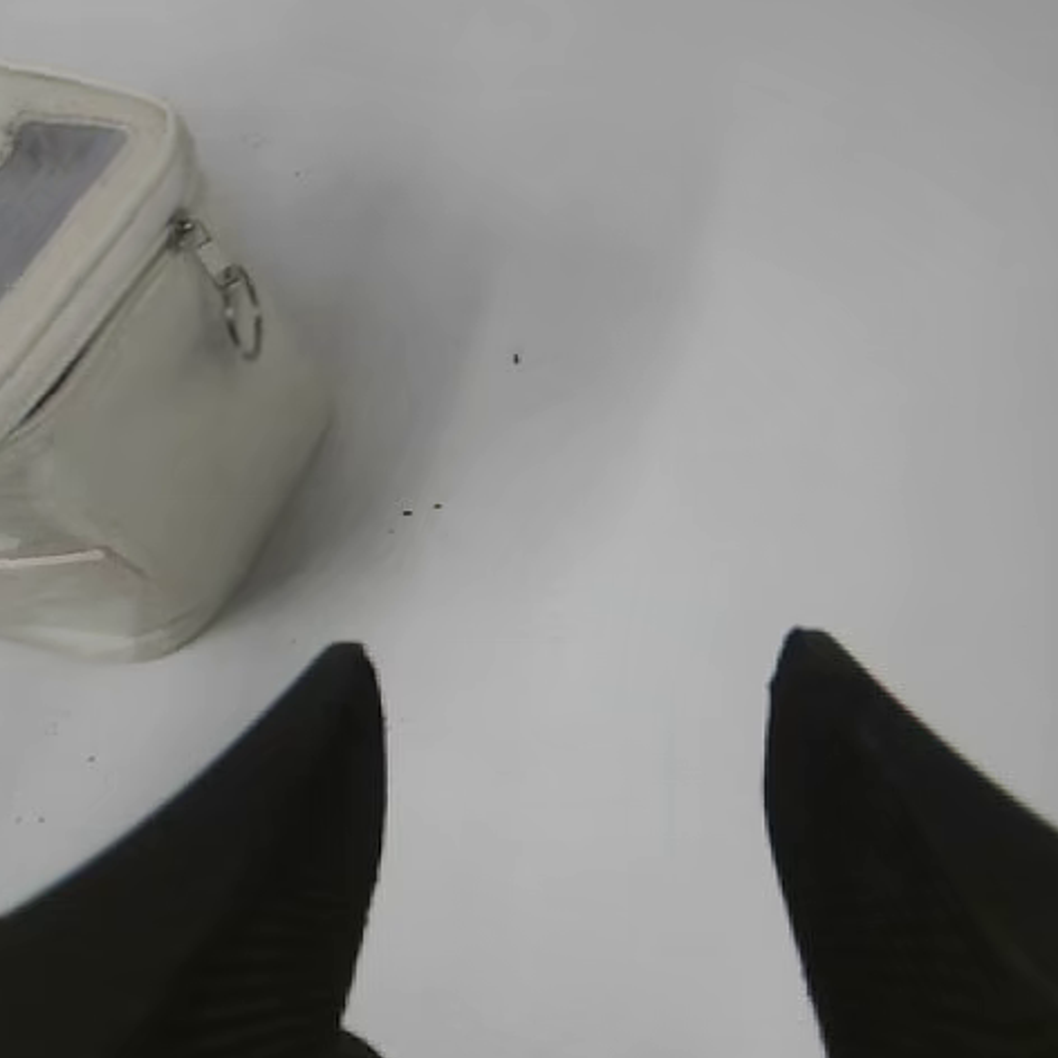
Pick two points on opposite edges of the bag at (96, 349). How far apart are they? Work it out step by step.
Actual size: about 18.6 cm
Opposite edges: (96, 86), (96, 660)
Size in the image = 660 - 86 = 574 px
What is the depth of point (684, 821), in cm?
32.7
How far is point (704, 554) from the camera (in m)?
0.363
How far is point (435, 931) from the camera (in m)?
0.326
